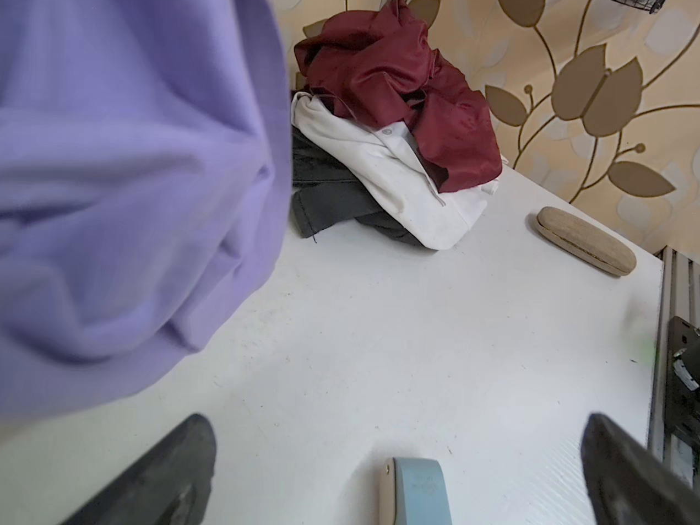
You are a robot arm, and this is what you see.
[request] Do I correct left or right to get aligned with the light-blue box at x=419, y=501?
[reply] right
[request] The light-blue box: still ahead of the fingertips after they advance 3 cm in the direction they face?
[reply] yes
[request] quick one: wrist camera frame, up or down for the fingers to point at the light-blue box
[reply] down
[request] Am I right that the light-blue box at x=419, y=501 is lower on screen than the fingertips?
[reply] yes
